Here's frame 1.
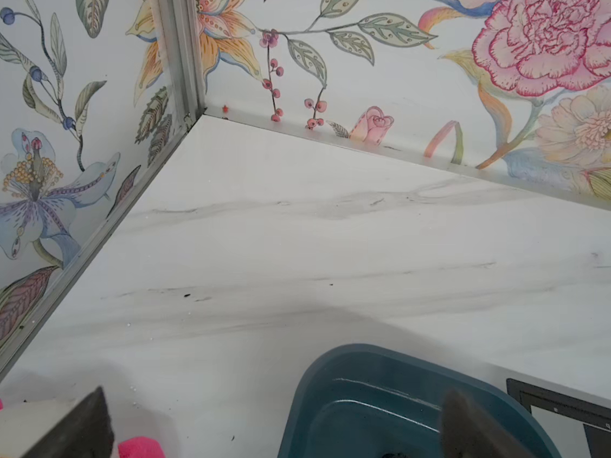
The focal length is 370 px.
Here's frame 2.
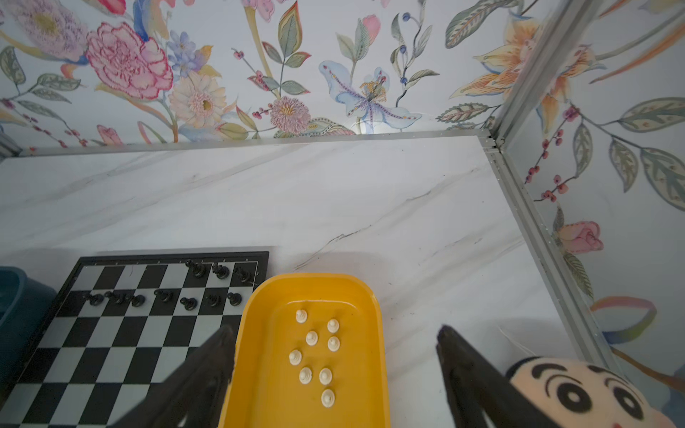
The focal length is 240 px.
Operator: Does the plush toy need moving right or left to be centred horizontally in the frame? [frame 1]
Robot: right
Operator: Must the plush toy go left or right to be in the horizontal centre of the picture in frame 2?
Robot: left
